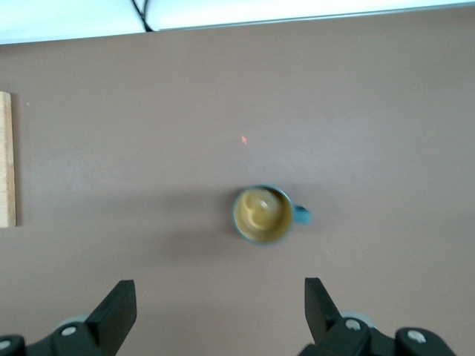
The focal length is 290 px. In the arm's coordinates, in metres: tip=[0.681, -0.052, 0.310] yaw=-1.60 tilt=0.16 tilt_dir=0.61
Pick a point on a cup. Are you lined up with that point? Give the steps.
Cup: at (264, 211)
Going straight down, the gripper lands at: (249, 218)
Offset right in the image: about 0.025 m
Offset up in the image: about 0.010 m
Image right, in the arm's axes = (cos(yaw), sin(yaw)) = (cos(-1.60), sin(-1.60)) = (-0.029, -1.000)
Image up, in the arm's axes = (-sin(yaw), cos(yaw)) = (1.000, -0.029)
Move = offset right * image right + offset up * image up = 0.025 * (-0.029, -1.000) + 0.010 * (1.000, -0.029) = (0.009, -0.025) m
New position = tip + move = (0.681, -0.052) + (0.009, -0.025) = (0.690, -0.077) m
Length of the move = sqrt(0.009^2 + (-0.025)^2) = 0.027 m
Lined up (within 0.02 m)? 0.027 >= 0.02, so no
